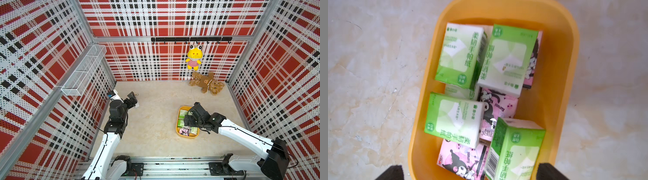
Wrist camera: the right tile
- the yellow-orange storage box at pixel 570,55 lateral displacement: Right by 10.9 centimeters.
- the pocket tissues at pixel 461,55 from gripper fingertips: 13.0 centimeters.
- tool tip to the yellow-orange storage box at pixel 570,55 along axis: 9.4 centimeters.
